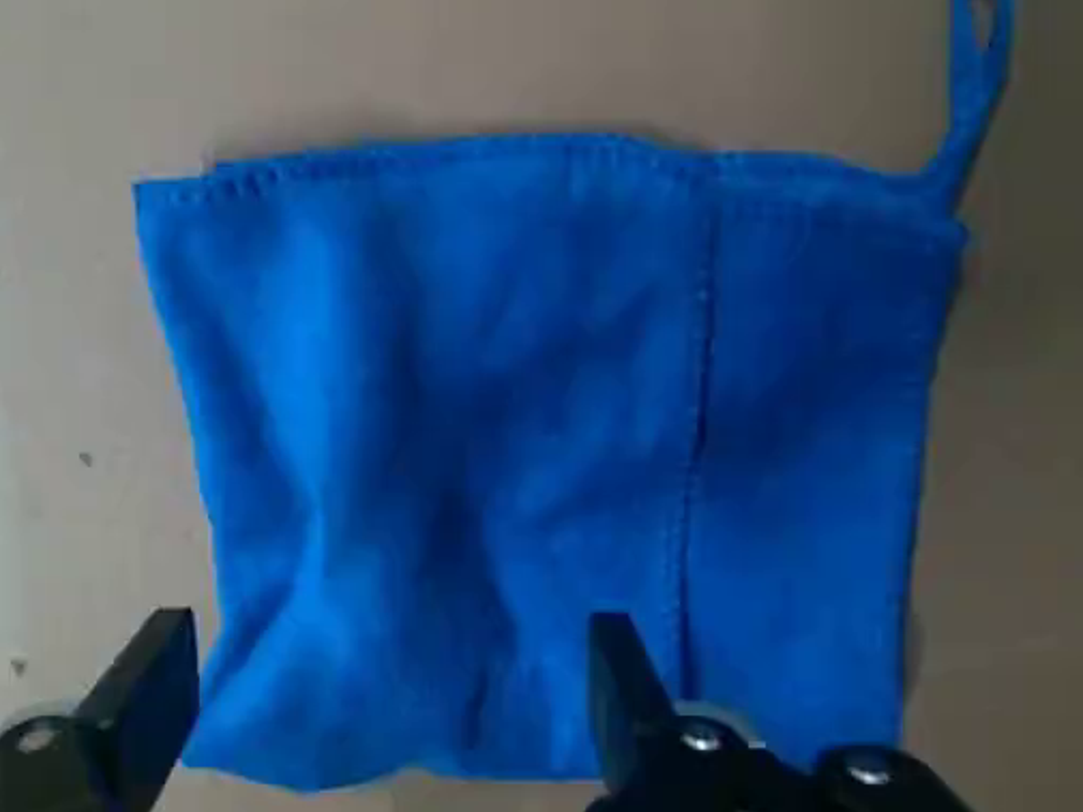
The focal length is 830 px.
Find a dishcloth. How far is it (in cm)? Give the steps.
Position in the image: (547, 446)
Opposite edges: (191, 423), (935, 357)
Size in the image = √((935 - 191)² + (423 - 357)²) = 747 px
True size ≈ 16.7 cm
Distance = focal length × true size / size in the image = 830 × 16.7 / 747 = 18.6 cm
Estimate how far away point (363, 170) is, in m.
0.17
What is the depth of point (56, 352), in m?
0.19
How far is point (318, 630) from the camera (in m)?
0.18
